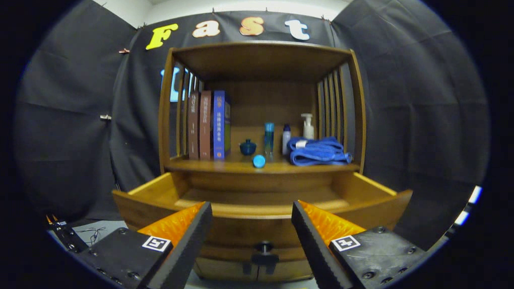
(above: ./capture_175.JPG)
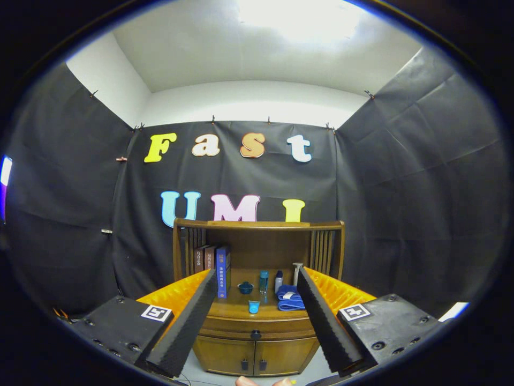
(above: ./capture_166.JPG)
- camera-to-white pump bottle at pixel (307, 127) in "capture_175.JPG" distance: 24.9 inches
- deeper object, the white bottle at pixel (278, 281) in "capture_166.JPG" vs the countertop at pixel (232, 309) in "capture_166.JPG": The white bottle
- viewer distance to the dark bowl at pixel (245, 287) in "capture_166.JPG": 26.8 inches
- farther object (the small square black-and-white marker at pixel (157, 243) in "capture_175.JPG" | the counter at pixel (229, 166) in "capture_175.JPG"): The counter
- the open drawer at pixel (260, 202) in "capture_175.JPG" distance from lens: 16.9 inches
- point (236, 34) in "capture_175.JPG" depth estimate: 39.0 inches
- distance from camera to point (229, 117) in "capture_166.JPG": 60.6 inches
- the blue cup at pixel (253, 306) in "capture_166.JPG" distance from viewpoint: 20.9 inches
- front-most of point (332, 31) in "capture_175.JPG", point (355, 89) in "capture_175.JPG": Point (355, 89) in "capture_175.JPG"
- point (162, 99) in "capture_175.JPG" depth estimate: 14.5 inches
